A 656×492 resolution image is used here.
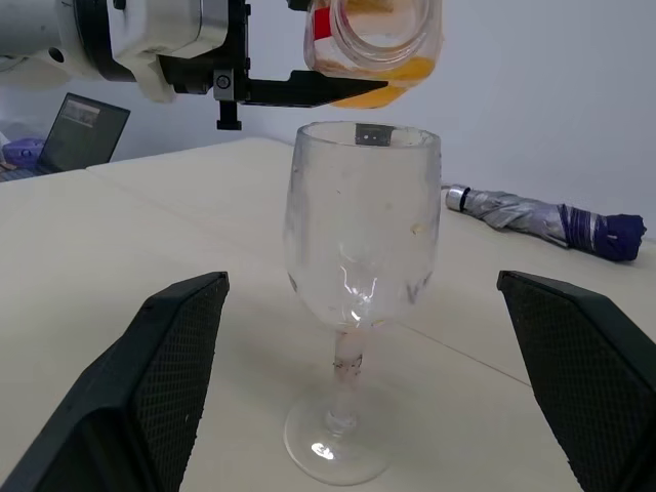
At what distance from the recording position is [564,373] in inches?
3.01

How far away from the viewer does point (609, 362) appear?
2.57 inches

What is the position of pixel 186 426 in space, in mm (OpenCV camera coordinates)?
(-24, 33, 72)

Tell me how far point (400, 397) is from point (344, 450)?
0.186ft

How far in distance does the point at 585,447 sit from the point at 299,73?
0.675ft

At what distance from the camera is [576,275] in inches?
17.15

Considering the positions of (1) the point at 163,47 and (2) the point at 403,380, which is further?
(2) the point at 403,380

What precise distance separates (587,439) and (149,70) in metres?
0.22

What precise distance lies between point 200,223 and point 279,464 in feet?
1.10

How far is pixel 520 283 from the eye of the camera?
0.308 feet

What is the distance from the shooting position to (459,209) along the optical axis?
1.894 feet

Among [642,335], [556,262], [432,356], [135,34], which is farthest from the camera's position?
[556,262]

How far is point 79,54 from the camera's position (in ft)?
0.67

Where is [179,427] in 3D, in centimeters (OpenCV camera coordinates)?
(-2.5, 3.2, 7.0)

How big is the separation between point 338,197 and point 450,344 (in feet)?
0.70

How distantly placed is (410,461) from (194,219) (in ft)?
1.25

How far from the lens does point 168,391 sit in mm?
67

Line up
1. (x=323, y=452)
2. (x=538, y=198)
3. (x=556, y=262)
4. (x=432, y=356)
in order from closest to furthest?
(x=323, y=452) → (x=432, y=356) → (x=556, y=262) → (x=538, y=198)

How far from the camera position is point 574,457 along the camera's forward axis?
0.07 m

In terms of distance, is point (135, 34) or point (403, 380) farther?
point (403, 380)

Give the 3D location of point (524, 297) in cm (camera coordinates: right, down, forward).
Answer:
(4.6, 1.2, 9.2)

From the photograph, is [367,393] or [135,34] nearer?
[135,34]

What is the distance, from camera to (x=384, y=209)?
15.7cm
